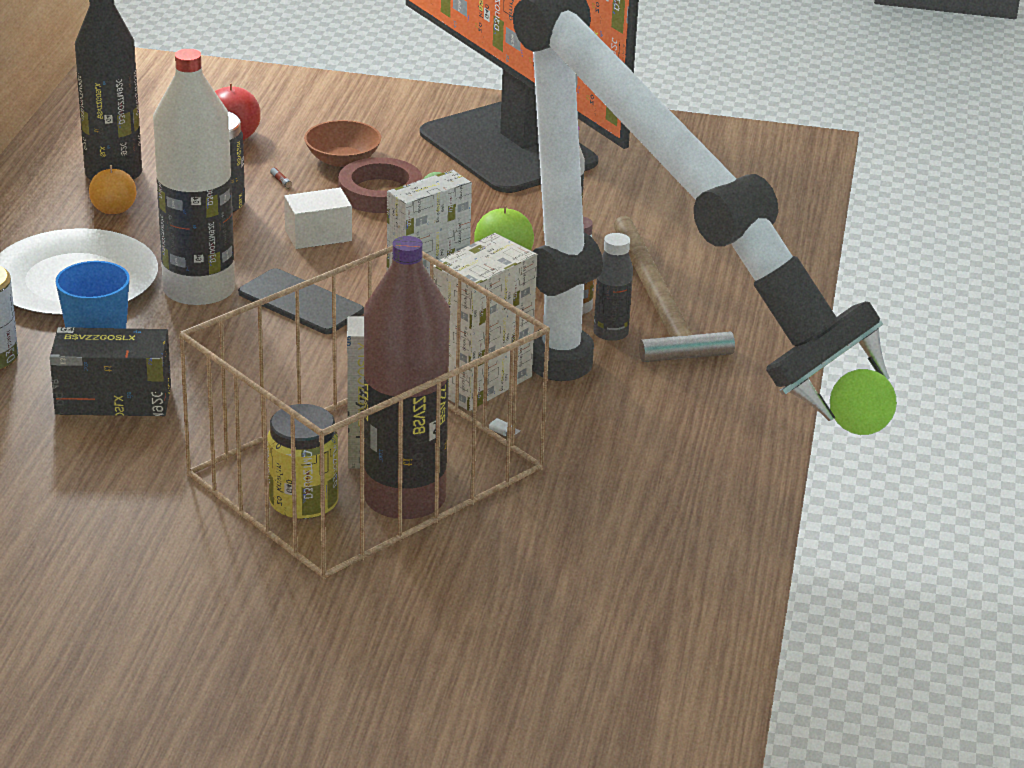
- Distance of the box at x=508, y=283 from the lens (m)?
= 2.57
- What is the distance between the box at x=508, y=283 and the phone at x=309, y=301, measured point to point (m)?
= 0.32
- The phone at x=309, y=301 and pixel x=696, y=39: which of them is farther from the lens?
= pixel x=696, y=39
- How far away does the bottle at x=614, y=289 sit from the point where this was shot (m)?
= 2.71
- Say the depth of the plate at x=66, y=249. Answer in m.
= 2.88
